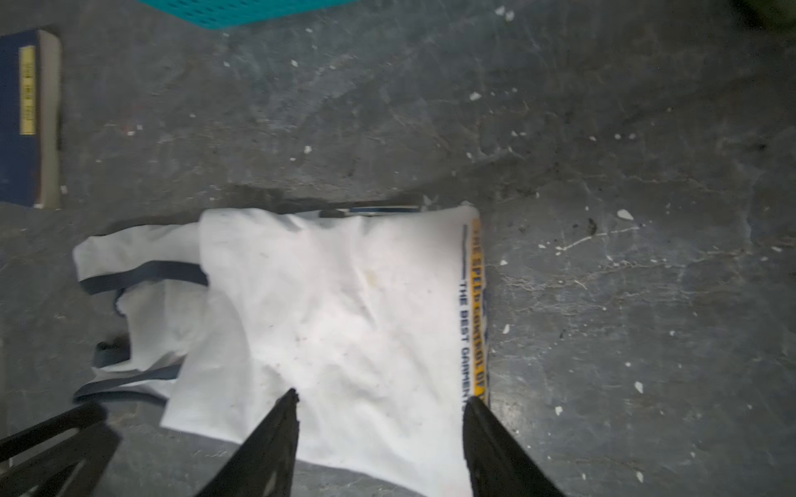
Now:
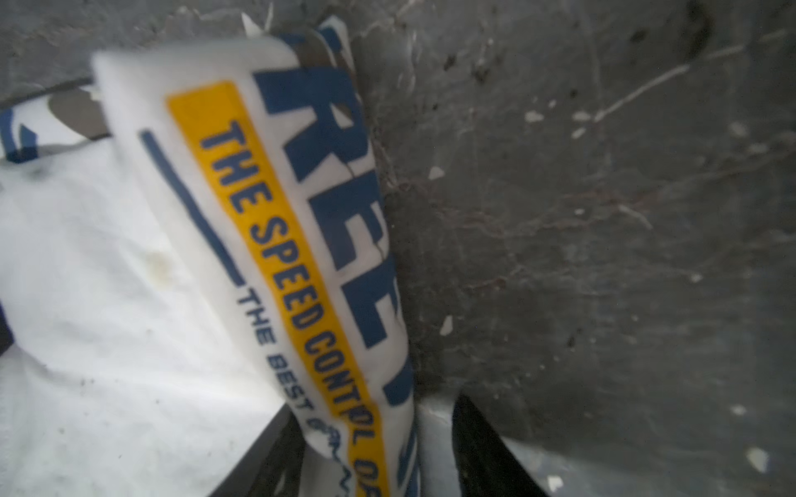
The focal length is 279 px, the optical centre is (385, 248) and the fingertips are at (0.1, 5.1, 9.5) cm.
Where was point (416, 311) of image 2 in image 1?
[492, 321]
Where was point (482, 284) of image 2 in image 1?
[522, 309]
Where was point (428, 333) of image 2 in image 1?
[497, 332]
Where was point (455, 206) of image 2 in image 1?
[511, 276]
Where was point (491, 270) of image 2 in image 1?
[526, 303]
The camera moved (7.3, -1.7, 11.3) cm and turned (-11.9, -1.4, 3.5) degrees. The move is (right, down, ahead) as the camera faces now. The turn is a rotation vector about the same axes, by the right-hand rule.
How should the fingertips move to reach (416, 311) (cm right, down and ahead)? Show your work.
In image 1: (492, 321)
Lens distortion: small
With the camera's turn undone = (492, 321) rotated by (11.9, 1.4, -3.5) degrees = (499, 255)
Disparity in x = 499 - 416 = 83 px
Pixels from centre = 499 - 385 = 114 px
Depth = (focal length * move right - pixels from centre * move ahead) / disparity = (279 * 7.3 - 114 * 11.3) / 83 = (2036.7 - 1288.2) / 83 = 748.5 / 83 = 9.0 cm
Right of the camera = (x - centre x) * depth / focal length = (416 - 385) * 9.0 / 279 = 1.0 cm
Down from the camera = (y - centre y) * depth / focal length = (311 - 248) * 9.0 / 279 = 2.0 cm
Offset = (right, down, depth) - fingertips = (1.0, 2.0, 9.0) - (0.1, 5.1, 9.5) = (0.9, -3.1, -0.5) cm
Is that point where the fingertips would close? no
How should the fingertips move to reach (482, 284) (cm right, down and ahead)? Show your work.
In image 1: (522, 309)
Lens distortion: small
With the camera's turn undone = (522, 309) rotated by (11.9, 1.4, -3.5) degrees = (529, 242)
Disparity in x = 529 - 482 = 47 px
Pixels from centre = 529 - 385 = 144 px
Depth = (focal length * move right - pixels from centre * move ahead) / disparity = (279 * 7.3 - 144 * 11.3) / 47 = (2036.7 - 1627.2) / 47 = 409.5 / 47 = 8.7 cm
Right of the camera = (x - centre x) * depth / focal length = (482 - 385) * 8.7 / 279 = 3.0 cm
Down from the camera = (y - centre y) * depth / focal length = (284 - 248) * 8.7 / 279 = 1.1 cm
Offset = (right, down, depth) - fingertips = (3.0, 1.1, 8.7) - (0.1, 5.1, 9.5) = (2.9, -4.0, -0.8) cm
Is that point where the fingertips would close? no
